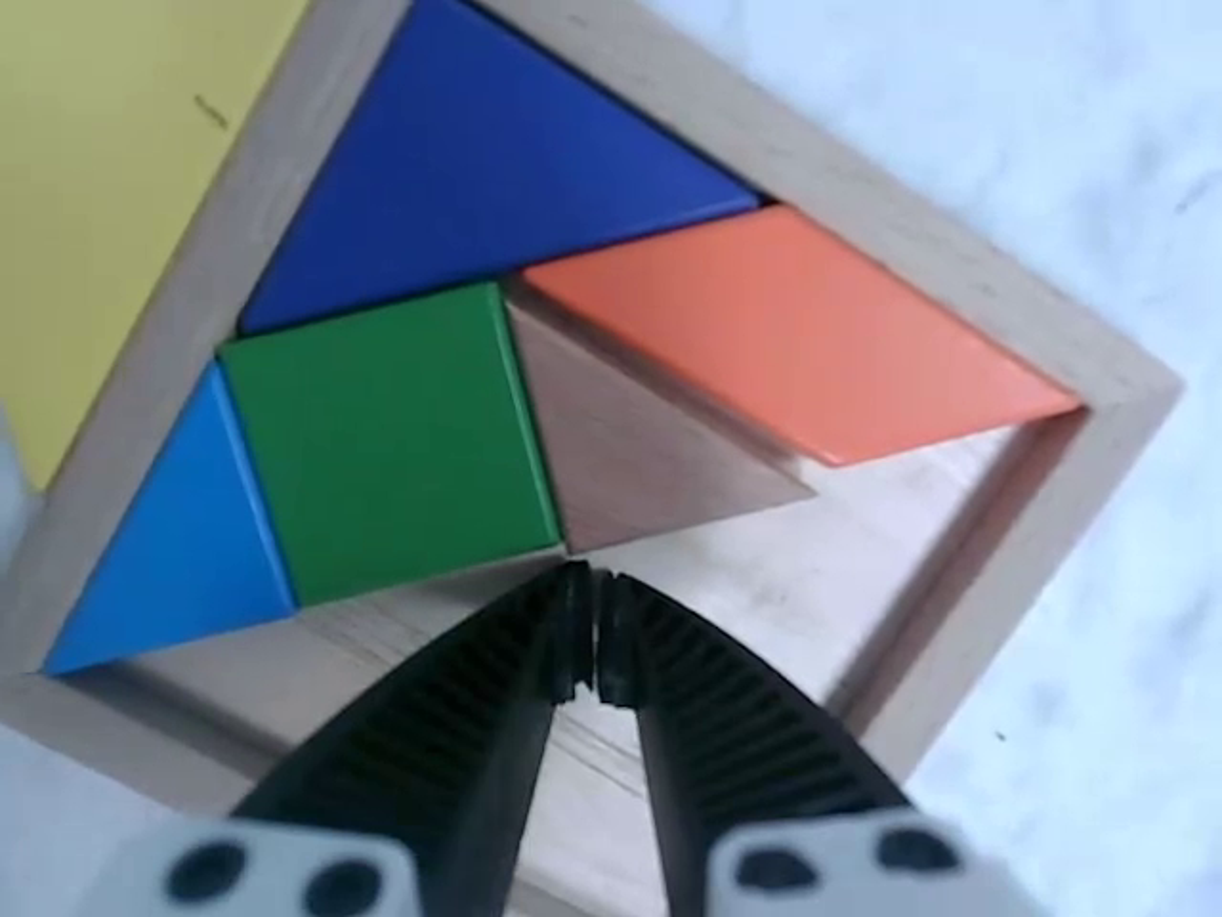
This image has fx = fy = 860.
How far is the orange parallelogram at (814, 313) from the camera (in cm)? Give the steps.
Real span ≈ 2.6 cm
Endpoints: (747, 422), (853, 251)
Span in pixels = sqrt((853 - 747)^2 + (422 - 251)^2) = 201 px
Distance = focal length * real span / span in pixels = 860 * 2.6 / 201 = 11.1 cm
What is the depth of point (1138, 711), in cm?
13.5
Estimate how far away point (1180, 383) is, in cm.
11.8
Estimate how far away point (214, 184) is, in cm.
10.6
